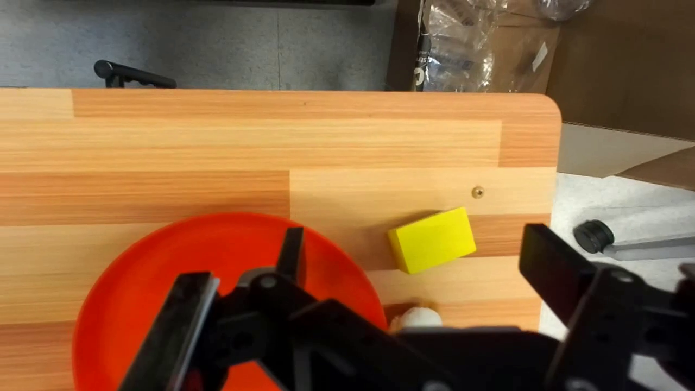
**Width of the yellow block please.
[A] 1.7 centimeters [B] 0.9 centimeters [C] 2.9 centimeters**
[C]

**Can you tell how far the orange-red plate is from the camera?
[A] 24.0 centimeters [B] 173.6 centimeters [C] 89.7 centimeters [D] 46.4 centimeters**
[A]

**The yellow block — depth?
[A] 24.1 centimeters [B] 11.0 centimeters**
[A]

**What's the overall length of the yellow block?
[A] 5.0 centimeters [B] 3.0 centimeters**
[A]

